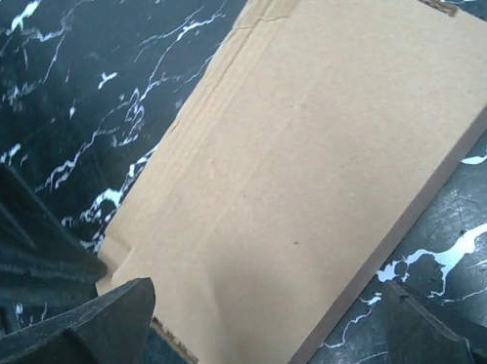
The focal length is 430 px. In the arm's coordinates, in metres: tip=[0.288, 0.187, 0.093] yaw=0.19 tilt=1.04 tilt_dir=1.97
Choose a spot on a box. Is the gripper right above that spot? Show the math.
Box: pixel (338, 111)
Spot straight below the gripper: (286, 289)
Error right in the picture: about 0.024 m
Error up in the picture: about 0.072 m
Picture right, in the arm's axes = (cos(yaw), sin(yaw)) = (cos(0.19), sin(0.19)) = (0.982, 0.189)
Picture up, in the arm's axes = (-sin(yaw), cos(yaw)) = (-0.189, 0.982)
Move = error right * picture right + error up * picture up = 0.024 * (0.982, 0.189) + 0.072 * (-0.189, 0.982) = (0.010, 0.075) m
Goal = tip + move = (0.288, 0.187) + (0.010, 0.075) = (0.298, 0.262) m
Distance to move = sqrt(0.010^2 + 0.075^2) = 0.076 m
Lined up (within 0.02 m)? 0.076 >= 0.02, so no
